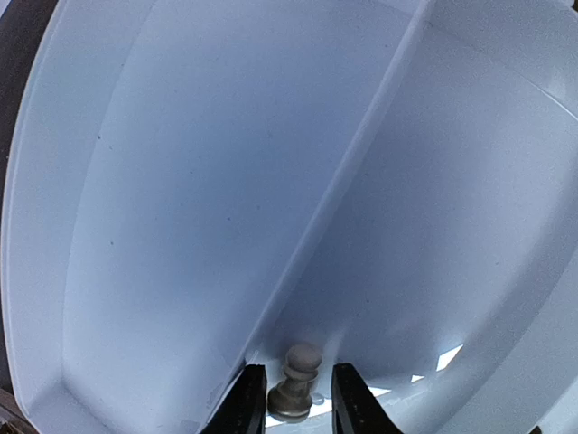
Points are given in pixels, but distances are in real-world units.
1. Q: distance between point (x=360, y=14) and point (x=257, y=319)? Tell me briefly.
roughly 10.5 centimetres
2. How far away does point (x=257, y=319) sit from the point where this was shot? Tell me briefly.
Estimated at 10.0 centimetres.
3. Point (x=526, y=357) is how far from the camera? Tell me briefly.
Estimated at 7.7 centimetres.
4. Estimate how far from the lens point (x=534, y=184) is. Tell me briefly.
7.3 centimetres from the camera.
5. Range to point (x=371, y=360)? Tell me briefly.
Its depth is about 9.2 centimetres.
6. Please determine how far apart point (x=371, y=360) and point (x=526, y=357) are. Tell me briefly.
I get 5.8 centimetres.
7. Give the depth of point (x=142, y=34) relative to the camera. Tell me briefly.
9.7 centimetres, roughly.
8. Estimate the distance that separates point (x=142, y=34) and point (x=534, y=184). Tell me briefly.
Somewhere around 14.9 centimetres.
